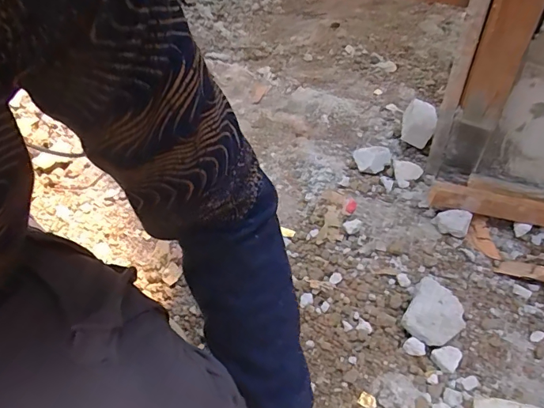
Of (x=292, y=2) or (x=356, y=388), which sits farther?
(x=292, y=2)

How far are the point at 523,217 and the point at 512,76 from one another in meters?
0.195

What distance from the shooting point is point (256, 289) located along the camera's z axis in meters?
0.347

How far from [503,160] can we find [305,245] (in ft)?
1.086

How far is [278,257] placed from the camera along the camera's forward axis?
36.9 cm

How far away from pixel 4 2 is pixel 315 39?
998mm

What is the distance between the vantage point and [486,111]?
635mm

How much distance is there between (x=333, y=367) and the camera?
568mm

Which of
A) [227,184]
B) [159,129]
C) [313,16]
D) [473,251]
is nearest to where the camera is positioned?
[159,129]

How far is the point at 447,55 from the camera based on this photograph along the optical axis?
3.446 ft

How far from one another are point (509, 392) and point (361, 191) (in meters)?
0.347

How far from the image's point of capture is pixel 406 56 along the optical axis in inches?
42.02

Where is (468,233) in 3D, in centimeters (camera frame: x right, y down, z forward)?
(28.2, 4.3, 64.8)

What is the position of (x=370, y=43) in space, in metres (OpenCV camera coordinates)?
(0.240, -0.391, 1.102)

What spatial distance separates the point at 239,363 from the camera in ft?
1.265

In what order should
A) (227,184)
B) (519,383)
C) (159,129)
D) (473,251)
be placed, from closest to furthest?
1. (159,129)
2. (227,184)
3. (519,383)
4. (473,251)

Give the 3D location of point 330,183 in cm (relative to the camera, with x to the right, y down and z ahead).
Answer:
(9.8, -3.5, 75.9)

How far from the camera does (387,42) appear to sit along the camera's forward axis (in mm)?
1088

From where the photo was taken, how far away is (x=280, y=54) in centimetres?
105.5

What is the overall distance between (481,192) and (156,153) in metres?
0.517

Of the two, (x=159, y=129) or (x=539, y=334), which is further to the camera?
(x=539, y=334)

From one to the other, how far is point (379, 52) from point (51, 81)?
0.964 meters

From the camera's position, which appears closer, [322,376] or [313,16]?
[322,376]
